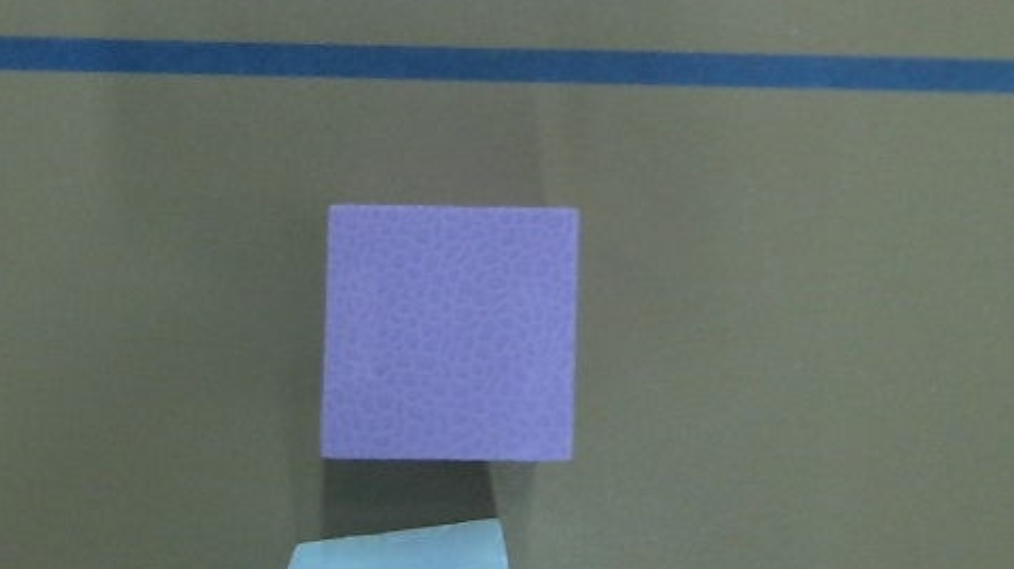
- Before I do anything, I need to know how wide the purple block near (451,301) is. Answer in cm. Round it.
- 6 centimetres
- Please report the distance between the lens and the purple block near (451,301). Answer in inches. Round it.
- 9 inches
